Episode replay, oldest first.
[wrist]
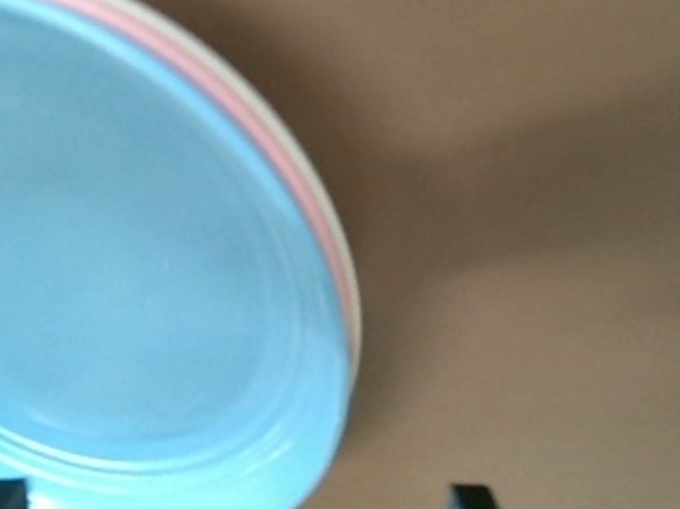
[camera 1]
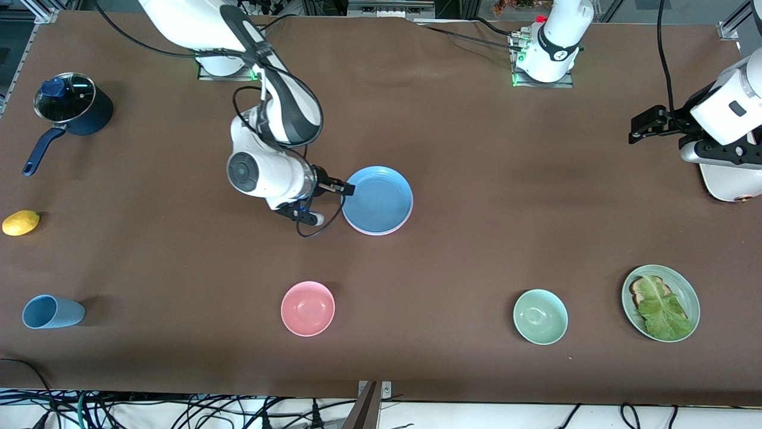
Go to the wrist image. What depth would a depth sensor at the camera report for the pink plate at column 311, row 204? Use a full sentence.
Relative to the camera, the pink plate at column 311, row 204 sits at a depth of 204 mm.
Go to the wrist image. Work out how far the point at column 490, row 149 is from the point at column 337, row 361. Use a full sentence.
Measured point to point, the point at column 490, row 149 and the point at column 337, row 361 are 68 mm apart.
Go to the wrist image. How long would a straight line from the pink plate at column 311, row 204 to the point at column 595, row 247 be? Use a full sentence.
Measured point to point, the pink plate at column 311, row 204 and the point at column 595, row 247 are 80 mm apart.
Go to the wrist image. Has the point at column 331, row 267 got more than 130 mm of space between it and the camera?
Yes.
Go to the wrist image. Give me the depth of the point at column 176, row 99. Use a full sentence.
The camera is separated from the point at column 176, row 99 by 192 mm.
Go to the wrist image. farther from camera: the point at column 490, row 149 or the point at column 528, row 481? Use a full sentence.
Comparing the point at column 490, row 149 with the point at column 528, row 481, the object at greater depth is the point at column 528, row 481.
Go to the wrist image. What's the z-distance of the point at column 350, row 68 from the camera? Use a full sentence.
The point at column 350, row 68 sits 215 mm from the camera.
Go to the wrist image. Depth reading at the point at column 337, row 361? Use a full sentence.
The point at column 337, row 361 is at a depth of 225 mm.
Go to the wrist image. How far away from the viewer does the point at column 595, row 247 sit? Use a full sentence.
The distance from the camera to the point at column 595, row 247 comes out to 229 mm.
